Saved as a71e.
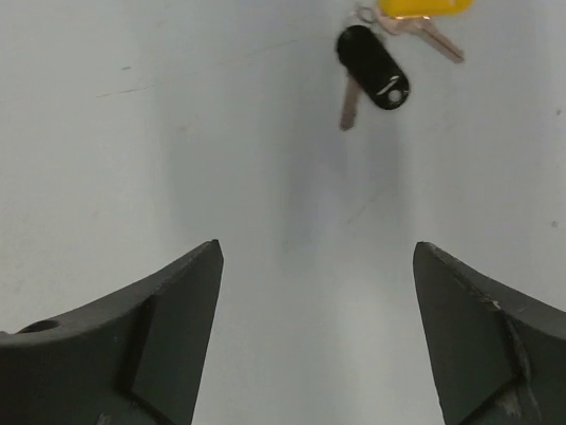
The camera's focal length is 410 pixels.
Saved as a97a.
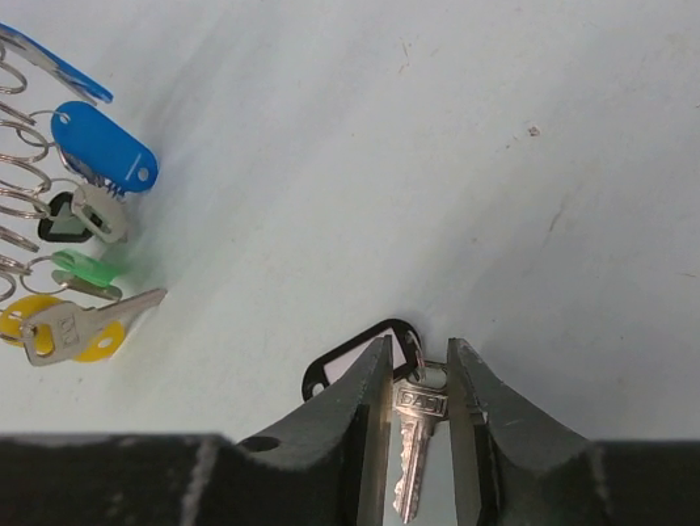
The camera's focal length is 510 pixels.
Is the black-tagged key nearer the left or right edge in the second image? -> left
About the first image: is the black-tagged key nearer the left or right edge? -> right
